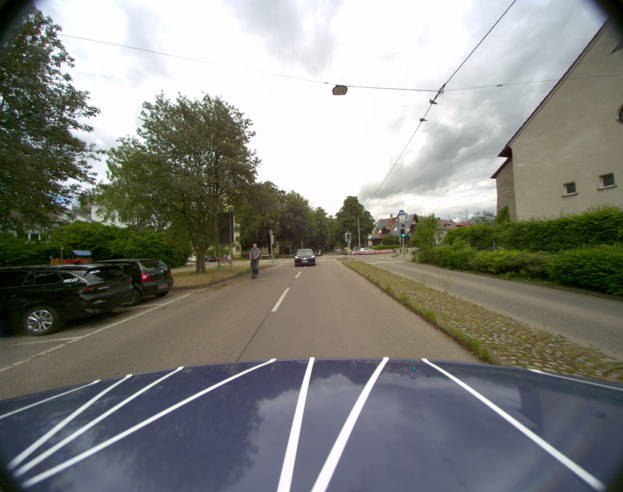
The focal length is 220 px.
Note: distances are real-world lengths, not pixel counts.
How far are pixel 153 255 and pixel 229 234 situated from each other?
417 inches

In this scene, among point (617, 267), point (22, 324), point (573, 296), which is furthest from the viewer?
point (573, 296)

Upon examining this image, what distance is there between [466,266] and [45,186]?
1638 centimetres

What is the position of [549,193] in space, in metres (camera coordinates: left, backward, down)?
(-17.45, -16.16, -4.08)

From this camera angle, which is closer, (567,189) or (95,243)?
(567,189)

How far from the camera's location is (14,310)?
428 centimetres

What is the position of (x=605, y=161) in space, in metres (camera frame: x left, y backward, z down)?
(-18.16, -13.59, -5.40)

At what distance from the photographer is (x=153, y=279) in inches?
278

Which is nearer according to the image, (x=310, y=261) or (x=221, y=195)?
(x=221, y=195)

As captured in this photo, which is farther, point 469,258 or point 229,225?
point 229,225

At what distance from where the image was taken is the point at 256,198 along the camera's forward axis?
40.5 feet

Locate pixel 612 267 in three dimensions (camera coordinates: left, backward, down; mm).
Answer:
(-7613, -5552, 489)

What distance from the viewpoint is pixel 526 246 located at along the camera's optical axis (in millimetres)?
12048

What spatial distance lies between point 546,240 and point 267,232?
42.0 metres

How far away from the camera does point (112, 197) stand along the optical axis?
20403mm

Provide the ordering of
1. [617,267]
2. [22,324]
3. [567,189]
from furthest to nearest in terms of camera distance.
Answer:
[567,189], [617,267], [22,324]

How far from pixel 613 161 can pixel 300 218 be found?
41710mm

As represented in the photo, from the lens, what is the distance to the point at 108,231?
2510cm

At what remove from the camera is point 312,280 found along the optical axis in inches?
426

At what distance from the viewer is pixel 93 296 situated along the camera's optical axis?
488 centimetres

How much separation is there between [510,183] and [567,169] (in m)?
4.54

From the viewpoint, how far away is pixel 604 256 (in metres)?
5.88

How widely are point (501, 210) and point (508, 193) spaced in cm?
155
